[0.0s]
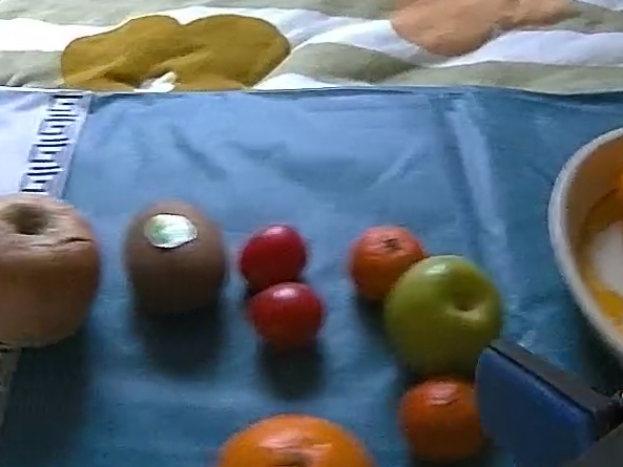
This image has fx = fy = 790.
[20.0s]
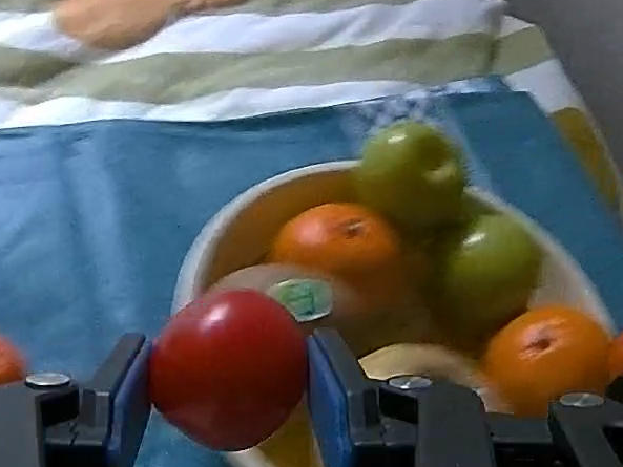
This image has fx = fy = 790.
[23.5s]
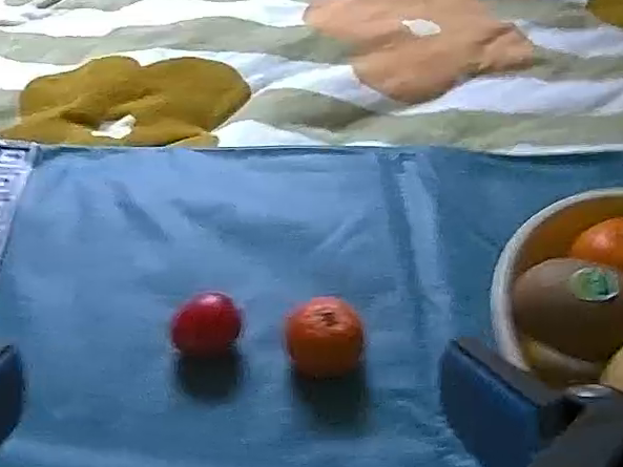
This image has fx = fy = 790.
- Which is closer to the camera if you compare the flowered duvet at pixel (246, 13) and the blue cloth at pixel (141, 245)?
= blue cloth
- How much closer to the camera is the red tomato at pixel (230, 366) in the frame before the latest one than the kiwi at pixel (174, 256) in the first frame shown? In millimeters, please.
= 212
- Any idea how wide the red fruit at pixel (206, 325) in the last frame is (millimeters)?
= 33
